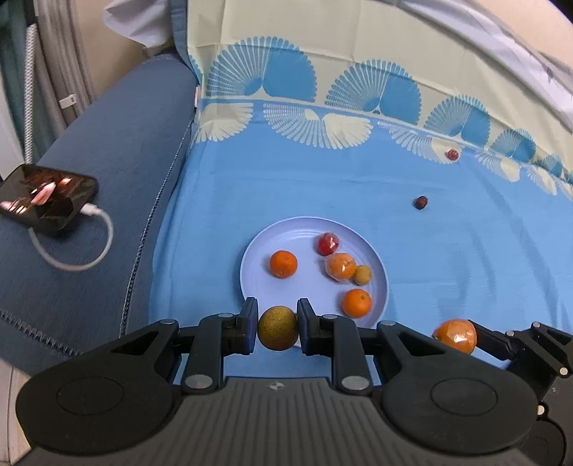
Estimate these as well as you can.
Question: I want to know how far the cloth at (335, 112) is from the camera. Tell me briefly.
Answer: Close to 61.1 cm.

Question: Estimate how far from the lens the round pale-lavender plastic plate is. Tell me briefly.
Answer: The depth is 39.3 cm.

Question: Between the red fruit at (329, 241) and the orange at (283, 264), how far is it? Tell me briefly.
Answer: Somewhere around 8.0 cm.

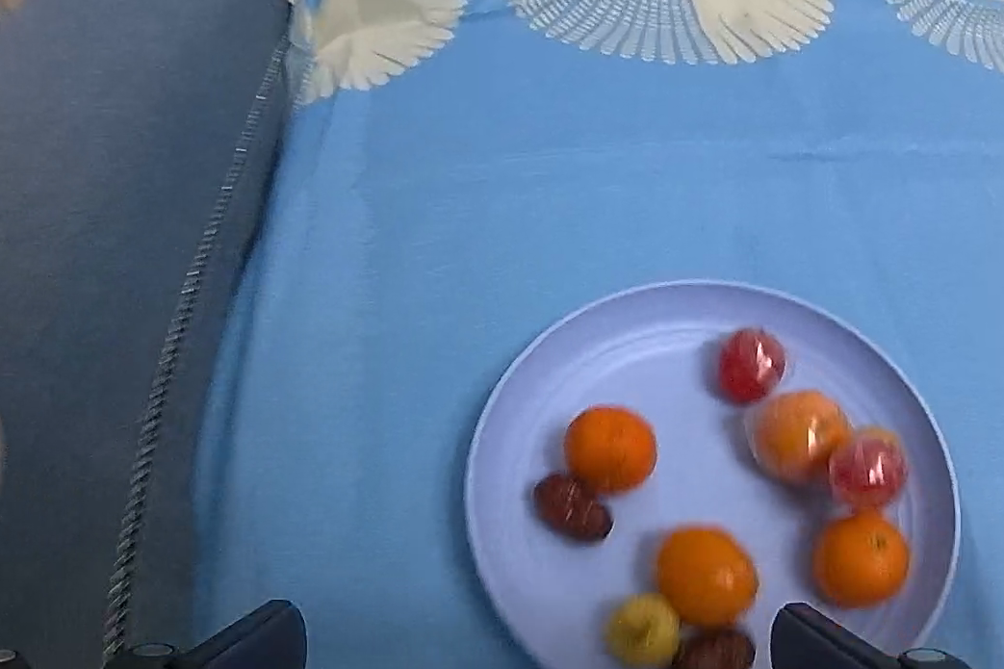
Question: I want to know how far the red fruit at (754, 363) is from the camera. Tell me briefly.
Answer: Close to 29.3 cm.

Question: Estimate how far from the lens the orange at (706, 572) is. Tell me briefly.
Answer: The depth is 24.3 cm.

Question: Between the plate at (641, 350) and the red fruit at (754, 363), how far is it? Tell me briefly.
Answer: Somewhere around 5.1 cm.

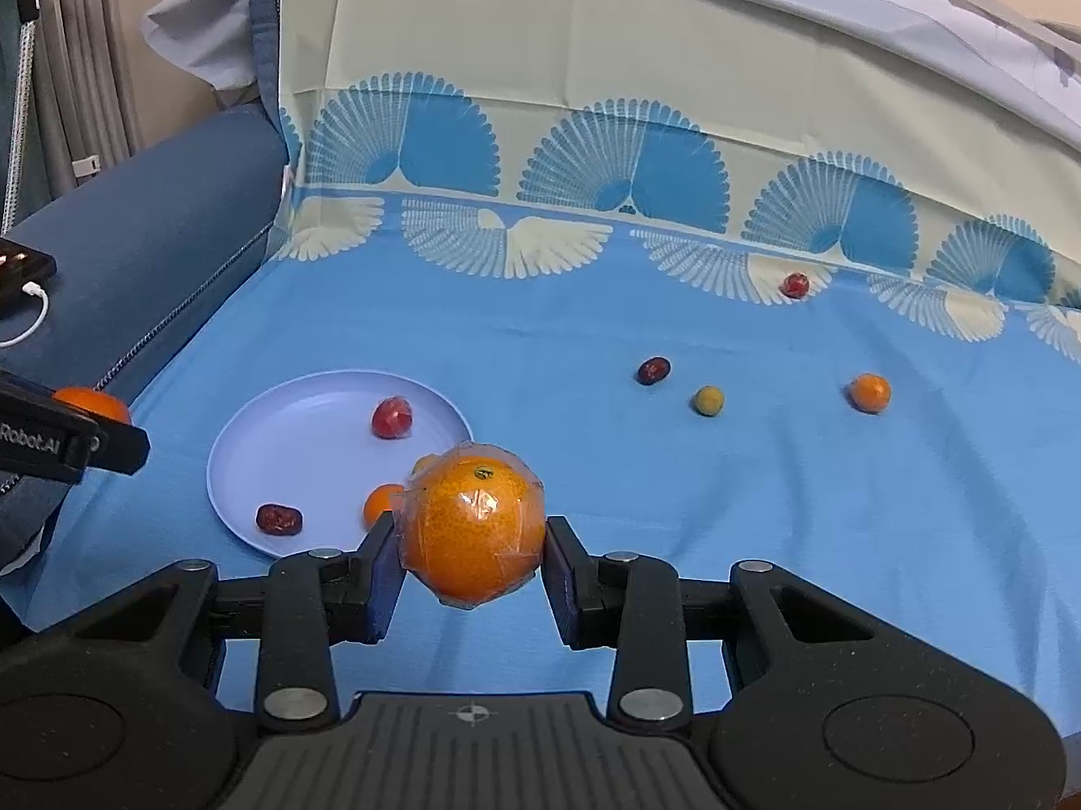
Question: I want to know how far the orange at (473, 510) is from the camera. Tell me briefly.
Answer: Close to 12.7 cm.

Question: Estimate how far from the lens the round pale-lavender plastic plate is. Tell me briefly.
Answer: The depth is 45.6 cm.

Question: Between the round pale-lavender plastic plate at (302, 449) and the orange at (473, 510), how far is it? Tell me briefly.
Answer: Somewhere around 35.7 cm.

